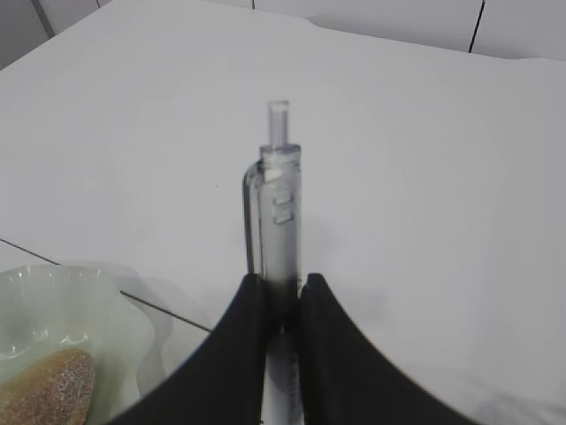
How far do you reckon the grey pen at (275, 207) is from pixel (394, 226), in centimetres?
38.3 cm
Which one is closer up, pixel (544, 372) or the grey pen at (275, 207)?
the grey pen at (275, 207)
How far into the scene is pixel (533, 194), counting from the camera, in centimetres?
49.2 cm
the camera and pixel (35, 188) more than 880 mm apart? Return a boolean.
false
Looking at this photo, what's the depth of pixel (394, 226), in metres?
0.470 m
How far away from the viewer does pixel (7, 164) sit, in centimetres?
56.9 cm
